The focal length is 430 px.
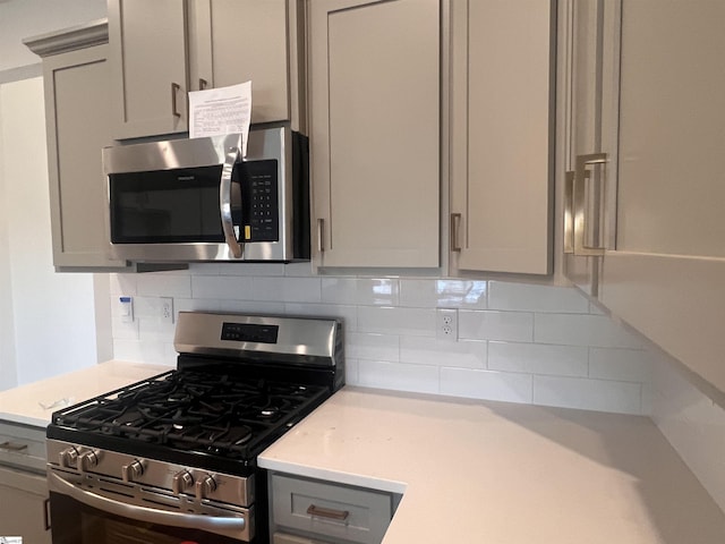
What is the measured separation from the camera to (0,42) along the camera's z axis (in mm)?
2395

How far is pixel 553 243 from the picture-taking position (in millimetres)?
1008

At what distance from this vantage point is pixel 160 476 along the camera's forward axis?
121 cm

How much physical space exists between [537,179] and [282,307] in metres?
1.14

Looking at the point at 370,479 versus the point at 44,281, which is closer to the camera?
the point at 370,479

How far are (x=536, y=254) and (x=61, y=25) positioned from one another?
8.49ft

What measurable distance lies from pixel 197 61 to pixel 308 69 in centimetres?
40

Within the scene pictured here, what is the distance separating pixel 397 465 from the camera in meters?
1.10

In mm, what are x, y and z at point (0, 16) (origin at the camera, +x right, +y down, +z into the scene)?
(-1983, -1399, 2373)

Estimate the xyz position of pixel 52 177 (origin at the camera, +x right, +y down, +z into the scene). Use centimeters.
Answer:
(-129, -39, 180)

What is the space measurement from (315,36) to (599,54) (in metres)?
0.95

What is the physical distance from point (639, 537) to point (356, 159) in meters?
1.15

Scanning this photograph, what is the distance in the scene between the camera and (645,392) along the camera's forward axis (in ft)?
4.50

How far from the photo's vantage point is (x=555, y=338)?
1.45m

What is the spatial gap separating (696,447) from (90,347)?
11.9 ft

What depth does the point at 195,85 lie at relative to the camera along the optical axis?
148 centimetres

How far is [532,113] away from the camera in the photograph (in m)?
1.02

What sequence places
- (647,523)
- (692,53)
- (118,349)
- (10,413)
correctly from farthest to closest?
(118,349), (10,413), (647,523), (692,53)

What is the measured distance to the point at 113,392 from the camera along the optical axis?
1.60 metres

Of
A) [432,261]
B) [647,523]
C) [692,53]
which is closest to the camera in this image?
[692,53]

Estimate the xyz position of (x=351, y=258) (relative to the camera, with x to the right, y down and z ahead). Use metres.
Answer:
(-0.03, -0.04, 1.39)

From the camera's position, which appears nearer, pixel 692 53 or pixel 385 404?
pixel 692 53
